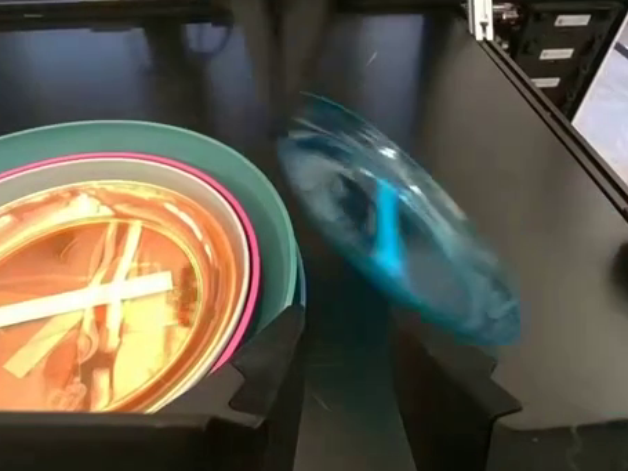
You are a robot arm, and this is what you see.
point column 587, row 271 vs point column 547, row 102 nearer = Point column 587, row 271
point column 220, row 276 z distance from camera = 0.23 metres
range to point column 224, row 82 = 0.42 metres
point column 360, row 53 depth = 0.47 metres
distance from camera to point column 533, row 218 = 0.31 metres
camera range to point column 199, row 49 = 0.47 metres
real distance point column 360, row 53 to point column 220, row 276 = 0.34 metres
